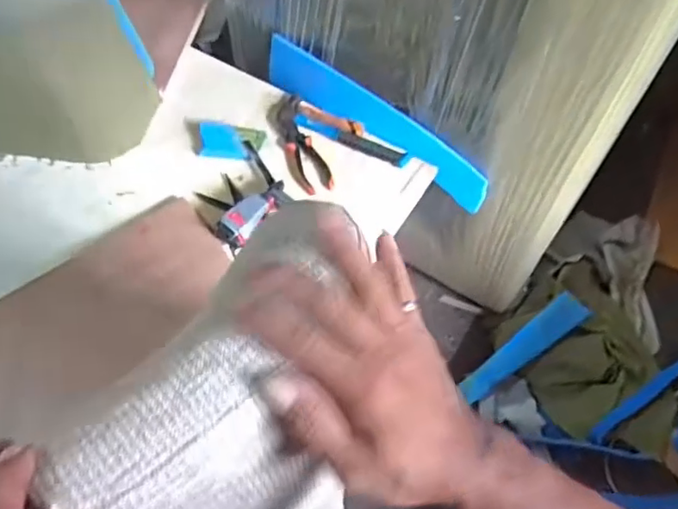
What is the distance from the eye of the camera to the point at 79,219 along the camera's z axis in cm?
102.6

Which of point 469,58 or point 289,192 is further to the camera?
point 289,192

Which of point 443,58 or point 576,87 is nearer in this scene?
point 576,87

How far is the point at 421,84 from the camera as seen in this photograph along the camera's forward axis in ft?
3.37

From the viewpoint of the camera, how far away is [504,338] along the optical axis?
1465mm

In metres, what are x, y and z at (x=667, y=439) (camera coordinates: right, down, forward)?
(0.777, 0.438, 1.361)

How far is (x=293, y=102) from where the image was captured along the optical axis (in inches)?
45.21

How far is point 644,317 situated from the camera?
59.16 inches

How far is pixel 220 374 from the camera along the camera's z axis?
0.31 meters

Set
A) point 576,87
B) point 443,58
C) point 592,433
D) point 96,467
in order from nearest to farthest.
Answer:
1. point 96,467
2. point 576,87
3. point 443,58
4. point 592,433

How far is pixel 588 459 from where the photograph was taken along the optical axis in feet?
4.24

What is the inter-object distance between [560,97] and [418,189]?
11.84 inches

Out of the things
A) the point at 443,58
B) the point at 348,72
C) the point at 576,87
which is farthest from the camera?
the point at 348,72

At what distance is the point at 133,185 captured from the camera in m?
1.06

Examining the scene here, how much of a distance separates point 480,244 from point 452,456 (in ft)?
3.29

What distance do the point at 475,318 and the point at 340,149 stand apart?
2.003 ft

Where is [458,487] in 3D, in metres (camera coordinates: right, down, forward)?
(0.065, 0.126, 0.312)

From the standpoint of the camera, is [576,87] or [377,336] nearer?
[377,336]

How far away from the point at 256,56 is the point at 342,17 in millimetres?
292

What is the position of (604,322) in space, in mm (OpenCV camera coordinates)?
(637, 162, 1381)

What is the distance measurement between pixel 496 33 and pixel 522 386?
87.4 centimetres

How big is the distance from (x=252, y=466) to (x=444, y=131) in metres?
0.86

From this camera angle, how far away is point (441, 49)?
0.94 m
